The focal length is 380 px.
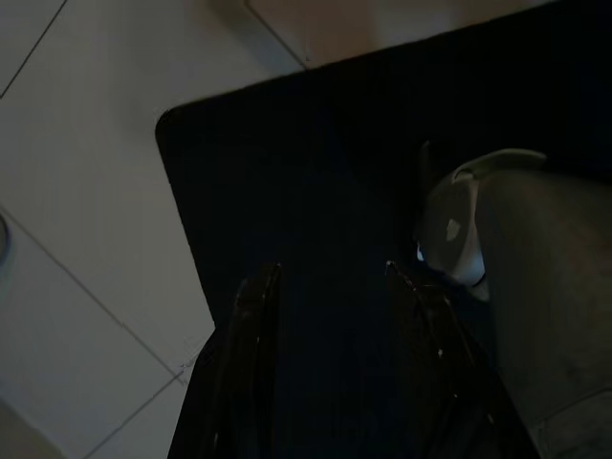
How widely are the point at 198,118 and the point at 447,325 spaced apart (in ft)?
2.045

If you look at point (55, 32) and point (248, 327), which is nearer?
point (248, 327)

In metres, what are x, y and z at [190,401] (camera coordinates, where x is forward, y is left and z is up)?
(0.066, 0.020, -0.030)

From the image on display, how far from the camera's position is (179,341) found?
73.2 centimetres

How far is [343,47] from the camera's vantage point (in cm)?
58.8

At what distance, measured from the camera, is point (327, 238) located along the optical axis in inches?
25.06

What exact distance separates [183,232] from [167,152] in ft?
0.456

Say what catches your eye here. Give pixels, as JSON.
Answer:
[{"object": "dark floor mat", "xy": [316, 190]}]

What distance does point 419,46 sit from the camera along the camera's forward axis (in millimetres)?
575

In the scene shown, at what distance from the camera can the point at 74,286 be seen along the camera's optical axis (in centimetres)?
74.3

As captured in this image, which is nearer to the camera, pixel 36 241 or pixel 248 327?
pixel 248 327

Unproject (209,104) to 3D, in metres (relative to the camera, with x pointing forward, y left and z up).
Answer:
(0.625, 0.157, 0.192)

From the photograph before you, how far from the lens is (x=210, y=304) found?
703 mm

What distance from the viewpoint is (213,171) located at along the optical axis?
0.646 metres

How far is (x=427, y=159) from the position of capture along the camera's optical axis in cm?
59.3

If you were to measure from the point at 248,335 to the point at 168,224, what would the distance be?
25.50 inches

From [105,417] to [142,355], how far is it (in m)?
0.183
